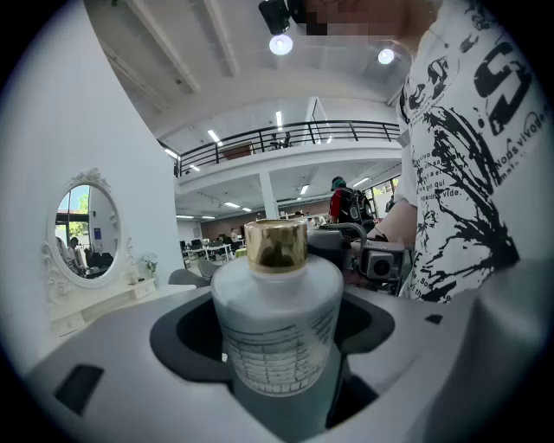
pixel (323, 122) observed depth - 298 cm
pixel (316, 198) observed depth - 537 cm
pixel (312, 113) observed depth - 396 cm
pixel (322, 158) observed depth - 285 cm
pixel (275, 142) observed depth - 315 cm
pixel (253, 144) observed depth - 314 cm
